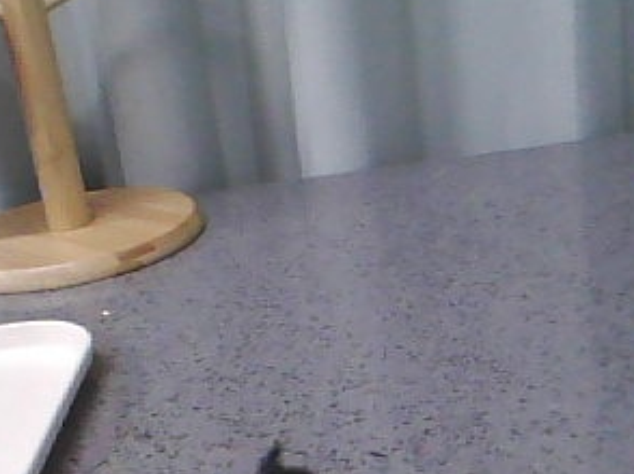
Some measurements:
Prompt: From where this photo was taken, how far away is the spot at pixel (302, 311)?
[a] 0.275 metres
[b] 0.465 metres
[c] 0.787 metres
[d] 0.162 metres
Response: b

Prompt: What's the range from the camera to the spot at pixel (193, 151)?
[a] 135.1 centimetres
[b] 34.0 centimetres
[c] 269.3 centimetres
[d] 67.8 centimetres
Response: d

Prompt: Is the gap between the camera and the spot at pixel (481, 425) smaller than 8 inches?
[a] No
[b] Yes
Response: a

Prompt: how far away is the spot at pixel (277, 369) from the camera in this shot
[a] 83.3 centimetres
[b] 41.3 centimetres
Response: b

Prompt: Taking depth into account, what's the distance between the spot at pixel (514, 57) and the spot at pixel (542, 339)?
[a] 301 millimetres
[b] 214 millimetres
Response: a

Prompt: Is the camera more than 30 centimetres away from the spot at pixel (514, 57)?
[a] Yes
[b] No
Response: a

